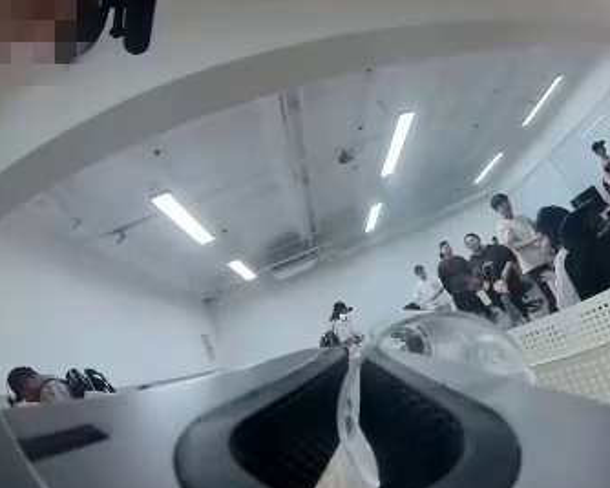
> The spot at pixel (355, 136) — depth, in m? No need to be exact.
3.86 m
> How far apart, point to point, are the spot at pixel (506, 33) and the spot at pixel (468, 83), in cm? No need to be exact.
304 cm
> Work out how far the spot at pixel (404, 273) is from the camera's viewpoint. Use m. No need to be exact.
5.78 m
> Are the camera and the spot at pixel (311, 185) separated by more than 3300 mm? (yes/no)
yes
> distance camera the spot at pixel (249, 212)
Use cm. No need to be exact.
441 cm
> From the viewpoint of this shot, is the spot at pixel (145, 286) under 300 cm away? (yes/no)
no
